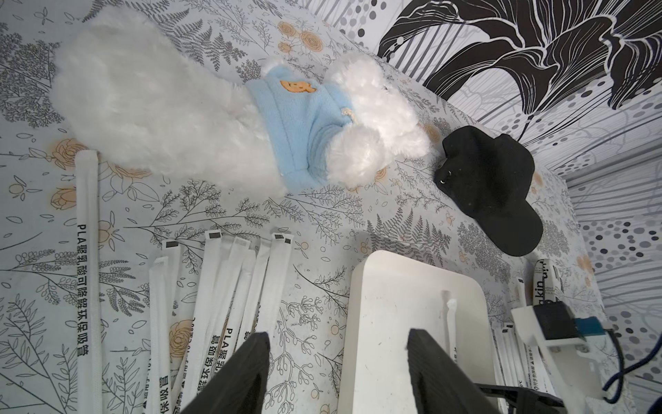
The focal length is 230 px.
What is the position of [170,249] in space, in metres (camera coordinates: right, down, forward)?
(-0.144, 0.034, 0.204)

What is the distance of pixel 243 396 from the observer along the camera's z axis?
0.07 meters

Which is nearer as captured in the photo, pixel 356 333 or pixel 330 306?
pixel 356 333

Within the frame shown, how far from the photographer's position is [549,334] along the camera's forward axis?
0.712ft

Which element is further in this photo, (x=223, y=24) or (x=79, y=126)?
(x=223, y=24)

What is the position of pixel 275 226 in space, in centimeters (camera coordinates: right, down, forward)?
(-6.5, 1.9, 25.5)

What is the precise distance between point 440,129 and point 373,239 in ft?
0.93

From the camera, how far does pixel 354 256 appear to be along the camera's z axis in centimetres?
28.5

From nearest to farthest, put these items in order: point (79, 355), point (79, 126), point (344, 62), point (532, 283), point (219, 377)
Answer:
point (219, 377)
point (79, 126)
point (79, 355)
point (344, 62)
point (532, 283)

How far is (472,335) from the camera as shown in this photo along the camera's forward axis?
0.30m

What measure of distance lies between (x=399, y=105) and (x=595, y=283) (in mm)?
658

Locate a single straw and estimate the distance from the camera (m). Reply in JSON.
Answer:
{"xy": [85, 251], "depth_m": 0.180}

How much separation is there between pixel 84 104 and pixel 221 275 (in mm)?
147

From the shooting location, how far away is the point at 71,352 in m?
0.16

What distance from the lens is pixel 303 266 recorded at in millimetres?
254

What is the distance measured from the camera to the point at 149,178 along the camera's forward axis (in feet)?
0.72

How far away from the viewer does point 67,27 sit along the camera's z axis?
8.96 inches

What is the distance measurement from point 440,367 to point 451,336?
10.96 inches
